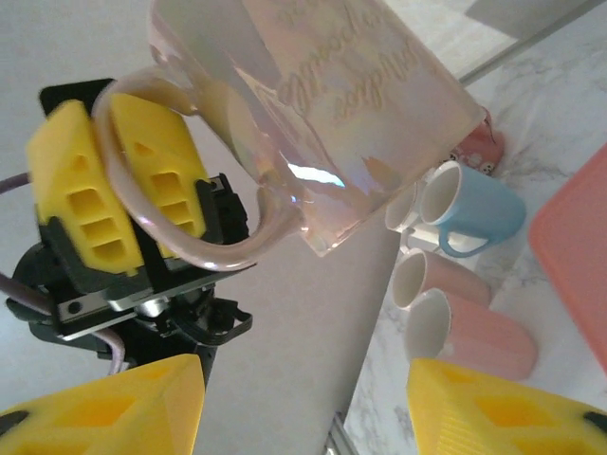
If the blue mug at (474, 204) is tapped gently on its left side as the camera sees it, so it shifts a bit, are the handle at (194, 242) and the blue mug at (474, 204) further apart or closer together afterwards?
further apart
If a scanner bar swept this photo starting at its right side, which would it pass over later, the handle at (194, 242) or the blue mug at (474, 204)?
the handle
